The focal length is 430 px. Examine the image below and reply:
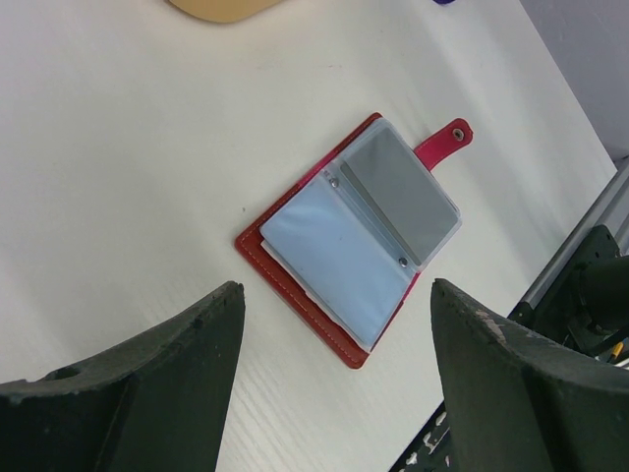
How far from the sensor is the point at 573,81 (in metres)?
0.574

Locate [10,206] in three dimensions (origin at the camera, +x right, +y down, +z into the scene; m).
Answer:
(-0.132, -0.013, 0.192)

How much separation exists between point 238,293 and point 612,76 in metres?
0.629

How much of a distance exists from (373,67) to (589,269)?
0.260 m

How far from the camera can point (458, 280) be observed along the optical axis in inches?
12.28

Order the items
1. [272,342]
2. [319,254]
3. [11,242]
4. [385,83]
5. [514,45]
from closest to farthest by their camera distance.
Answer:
[11,242]
[272,342]
[319,254]
[385,83]
[514,45]

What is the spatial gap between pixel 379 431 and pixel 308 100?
0.707ft

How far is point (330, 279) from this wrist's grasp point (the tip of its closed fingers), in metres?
0.099

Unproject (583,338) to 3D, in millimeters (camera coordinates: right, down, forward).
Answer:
(233, 89, 350)

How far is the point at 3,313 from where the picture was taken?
18.0 centimetres

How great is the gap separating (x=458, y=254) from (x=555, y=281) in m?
0.120

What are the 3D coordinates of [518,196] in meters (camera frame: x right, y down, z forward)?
(0.190, -0.037, 0.383)

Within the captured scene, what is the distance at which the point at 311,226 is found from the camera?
0.253 meters

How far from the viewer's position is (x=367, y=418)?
243 millimetres

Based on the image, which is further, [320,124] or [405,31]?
[405,31]

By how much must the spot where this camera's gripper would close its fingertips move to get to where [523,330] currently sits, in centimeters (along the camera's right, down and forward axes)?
(4.0, 0.3, -5.5)

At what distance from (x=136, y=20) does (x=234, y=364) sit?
21.3cm

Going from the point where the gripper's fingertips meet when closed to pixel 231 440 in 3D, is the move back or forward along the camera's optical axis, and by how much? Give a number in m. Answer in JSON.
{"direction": "forward", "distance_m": 0.056}

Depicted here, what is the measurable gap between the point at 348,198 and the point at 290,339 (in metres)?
0.097

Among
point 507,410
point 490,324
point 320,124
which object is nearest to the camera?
point 507,410

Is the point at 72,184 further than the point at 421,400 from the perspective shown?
No

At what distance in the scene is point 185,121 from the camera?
243 mm

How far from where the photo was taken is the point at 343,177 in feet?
0.893

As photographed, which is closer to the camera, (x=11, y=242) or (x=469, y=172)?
(x=11, y=242)

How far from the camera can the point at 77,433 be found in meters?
0.056

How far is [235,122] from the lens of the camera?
0.848 ft

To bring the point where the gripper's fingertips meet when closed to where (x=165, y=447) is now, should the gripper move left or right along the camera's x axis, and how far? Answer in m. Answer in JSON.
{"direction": "left", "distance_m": 0.036}
